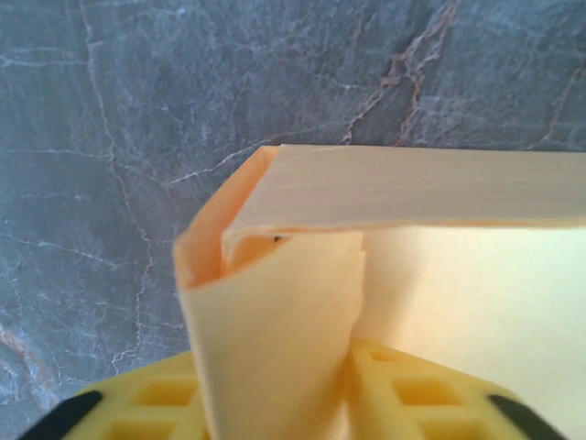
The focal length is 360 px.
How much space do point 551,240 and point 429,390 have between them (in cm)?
4.0

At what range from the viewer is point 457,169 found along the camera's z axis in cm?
6.1

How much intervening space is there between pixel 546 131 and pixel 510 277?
3.2 cm

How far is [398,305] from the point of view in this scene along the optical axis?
0.086m

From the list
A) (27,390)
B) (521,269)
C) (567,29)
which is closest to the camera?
(567,29)

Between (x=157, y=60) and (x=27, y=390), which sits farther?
(x=27, y=390)

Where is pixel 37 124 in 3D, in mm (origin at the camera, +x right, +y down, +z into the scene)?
(-55, -21, 78)

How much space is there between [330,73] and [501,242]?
0.049 m

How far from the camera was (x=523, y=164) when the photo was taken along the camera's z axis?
0.063 m

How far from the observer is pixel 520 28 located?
0.192ft

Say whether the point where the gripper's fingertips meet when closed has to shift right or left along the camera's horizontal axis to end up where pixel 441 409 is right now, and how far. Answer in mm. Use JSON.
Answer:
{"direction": "right", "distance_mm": 24}

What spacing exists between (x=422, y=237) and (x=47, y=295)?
0.104 metres

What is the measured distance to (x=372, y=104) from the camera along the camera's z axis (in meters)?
0.067

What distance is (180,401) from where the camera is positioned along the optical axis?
0.237 feet

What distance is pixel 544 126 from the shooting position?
65mm

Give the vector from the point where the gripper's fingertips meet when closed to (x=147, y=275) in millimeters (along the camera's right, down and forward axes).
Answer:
(-38, -20, 2)

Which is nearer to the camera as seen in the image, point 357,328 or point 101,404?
point 101,404

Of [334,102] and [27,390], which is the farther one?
[27,390]

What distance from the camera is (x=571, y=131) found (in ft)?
0.213

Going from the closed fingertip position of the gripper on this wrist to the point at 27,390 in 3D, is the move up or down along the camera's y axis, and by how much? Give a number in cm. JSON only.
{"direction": "down", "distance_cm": 2.7}

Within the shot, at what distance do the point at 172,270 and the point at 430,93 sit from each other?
0.237ft

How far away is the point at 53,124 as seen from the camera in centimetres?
7.7

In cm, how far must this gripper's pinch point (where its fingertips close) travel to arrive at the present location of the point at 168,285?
3.8

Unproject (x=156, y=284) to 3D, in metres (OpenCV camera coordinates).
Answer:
(-0.036, 0.017, 0.096)

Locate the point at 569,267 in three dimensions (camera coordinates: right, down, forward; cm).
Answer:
(6.0, 1.0, 7.6)

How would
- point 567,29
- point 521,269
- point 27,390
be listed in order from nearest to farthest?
point 567,29 < point 521,269 < point 27,390
